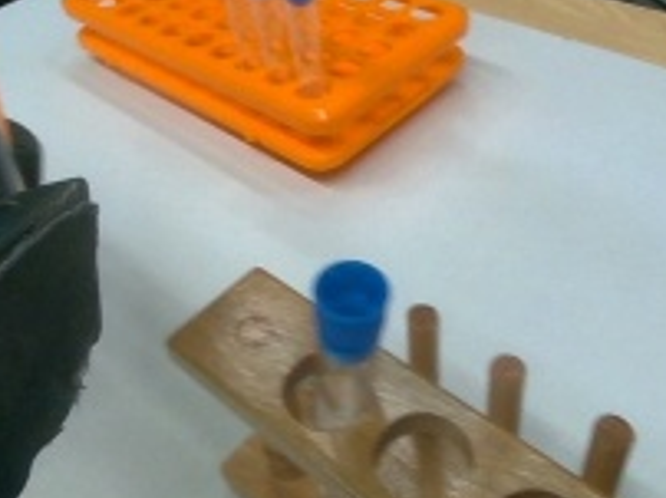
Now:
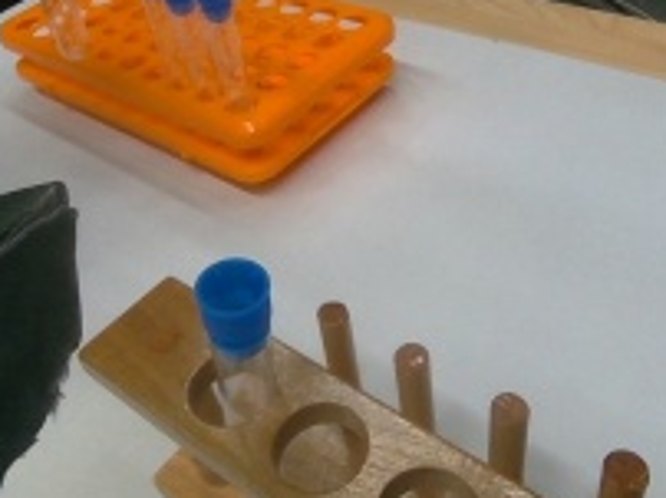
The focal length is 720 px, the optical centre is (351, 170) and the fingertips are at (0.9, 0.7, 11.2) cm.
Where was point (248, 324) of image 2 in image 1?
[364, 331]
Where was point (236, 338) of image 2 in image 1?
[348, 343]
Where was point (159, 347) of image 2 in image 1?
[248, 340]
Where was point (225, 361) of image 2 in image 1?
[329, 363]
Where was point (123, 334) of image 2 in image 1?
[212, 325]
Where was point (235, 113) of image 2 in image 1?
[306, 99]
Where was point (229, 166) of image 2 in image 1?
[295, 152]
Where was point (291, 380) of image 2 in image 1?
[392, 387]
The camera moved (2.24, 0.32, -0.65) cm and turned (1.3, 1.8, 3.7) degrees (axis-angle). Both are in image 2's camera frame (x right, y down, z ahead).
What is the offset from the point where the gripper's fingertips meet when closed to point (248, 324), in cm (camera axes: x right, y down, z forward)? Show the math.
In image 1: (364, 331)
Lens distortion: small
Corrected for the turn = (364, 331) rotated by (-1.3, -1.8, -3.7) degrees = (352, 348)
Parallax in x = 352 - 248 = 104 px
Pixels from centre = 352 - 351 = 1 px
Depth = (focal length * move right - pixels from centre * move ahead) / parallax = (720 * 2.24 - 1 * (-0.65)) / 104 = (1612.8 - (-0.65)) / 104 = 1613.45 / 104 = 15.5 cm
Right of the camera = (x - centre x) * depth / focal length = (248 - 351) * 15.5 / 720 = -2.2 cm
Down from the camera = (y - centre y) * depth / focal length = (324 - 170) * 15.5 / 720 = 3.3 cm
Offset = (right, down, depth) - fingertips = (-2.2, 3.3, 15.5) - (0.9, 0.7, 11.2) = (-3.1, 2.6, 4.3) cm
Between the fingers? no
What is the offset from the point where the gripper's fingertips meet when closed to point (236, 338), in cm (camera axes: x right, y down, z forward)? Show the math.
In image 1: (348, 343)
Lens distortion: small
Corrected for the turn = (348, 343) rotated by (-1.3, -1.8, -3.7) degrees = (337, 361)
Parallax in x = 337 - 236 = 101 px
Pixels from centre = 337 - 351 = -14 px
Depth = (focal length * move right - pixels from centre * move ahead) / parallax = (720 * 2.24 - (-14) * (-0.65)) / 101 = (1612.8 - 9.1) / 101 = 1603.7 / 101 = 15.9 cm
Right of the camera = (x - centre x) * depth / focal length = (236 - 351) * 15.9 / 720 = -2.5 cm
Down from the camera = (y - centre y) * depth / focal length = (338 - 170) * 15.9 / 720 = 3.7 cm
Offset = (right, down, depth) - fingertips = (-2.5, 3.7, 15.9) - (0.9, 0.7, 11.2) = (-3.4, 3.0, 4.7) cm
Between the fingers? no
